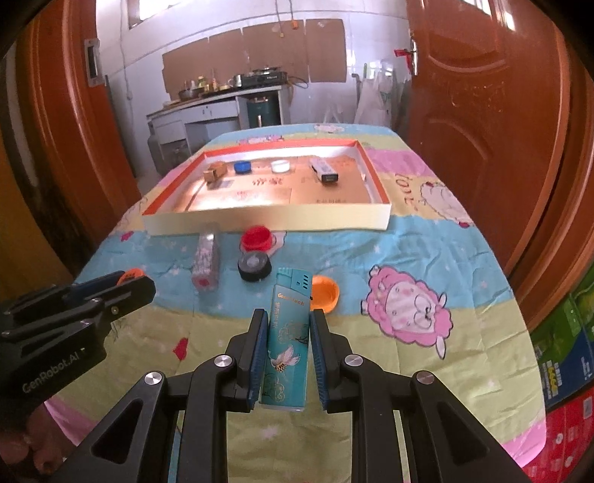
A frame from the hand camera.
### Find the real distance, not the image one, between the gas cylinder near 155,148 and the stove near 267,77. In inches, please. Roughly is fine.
approx 51 in

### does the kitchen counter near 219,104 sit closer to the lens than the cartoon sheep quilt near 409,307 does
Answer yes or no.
no

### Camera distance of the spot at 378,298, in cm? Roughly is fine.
18 cm.

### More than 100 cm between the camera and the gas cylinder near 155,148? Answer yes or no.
yes

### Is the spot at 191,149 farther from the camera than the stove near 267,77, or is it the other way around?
I think the spot at 191,149.

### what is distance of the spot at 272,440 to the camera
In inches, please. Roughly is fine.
Its depth is about 4 in.

